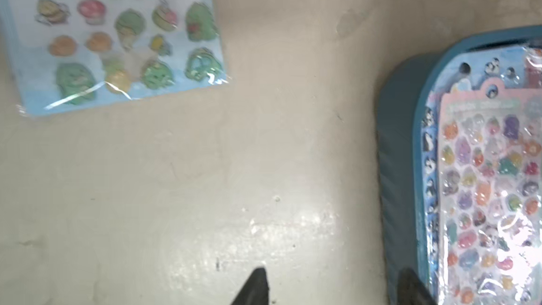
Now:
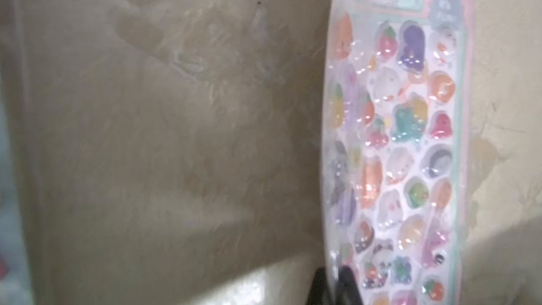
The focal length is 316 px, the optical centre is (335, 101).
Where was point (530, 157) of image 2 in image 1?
out of view
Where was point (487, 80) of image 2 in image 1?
out of view
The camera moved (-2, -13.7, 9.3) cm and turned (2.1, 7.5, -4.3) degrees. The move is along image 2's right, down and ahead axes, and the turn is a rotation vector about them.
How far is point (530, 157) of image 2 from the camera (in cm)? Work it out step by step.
In image 1: out of view, so can't triangulate
Depth by eye ≈ 16.3 cm
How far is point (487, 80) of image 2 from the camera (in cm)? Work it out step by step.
In image 1: out of view, so can't triangulate
Depth by eye ≈ 14.1 cm
